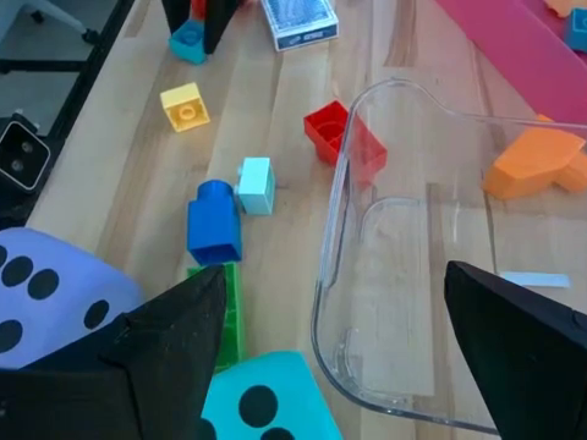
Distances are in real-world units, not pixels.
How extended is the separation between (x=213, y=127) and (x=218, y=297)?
284mm

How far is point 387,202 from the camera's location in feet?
0.999

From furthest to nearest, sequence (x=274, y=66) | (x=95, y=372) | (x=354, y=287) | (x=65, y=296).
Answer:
(x=274, y=66)
(x=354, y=287)
(x=65, y=296)
(x=95, y=372)

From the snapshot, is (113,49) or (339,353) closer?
(339,353)

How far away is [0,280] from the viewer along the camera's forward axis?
216mm

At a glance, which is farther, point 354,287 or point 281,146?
point 281,146

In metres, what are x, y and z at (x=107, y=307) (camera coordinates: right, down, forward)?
(-0.101, 0.048, 0.220)

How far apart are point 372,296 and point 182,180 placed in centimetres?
17.9

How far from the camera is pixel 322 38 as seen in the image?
39.7 centimetres

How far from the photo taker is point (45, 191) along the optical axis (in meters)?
0.341

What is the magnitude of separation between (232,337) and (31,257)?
0.391ft

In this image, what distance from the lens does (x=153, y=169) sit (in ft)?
1.120

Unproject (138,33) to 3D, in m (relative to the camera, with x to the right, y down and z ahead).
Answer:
(-0.167, -0.202, 0.435)

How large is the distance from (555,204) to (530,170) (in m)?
0.042

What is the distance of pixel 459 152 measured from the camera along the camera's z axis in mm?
272

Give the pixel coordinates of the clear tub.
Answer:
(432, 293)

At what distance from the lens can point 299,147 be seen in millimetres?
338

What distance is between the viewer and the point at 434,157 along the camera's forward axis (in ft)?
0.925
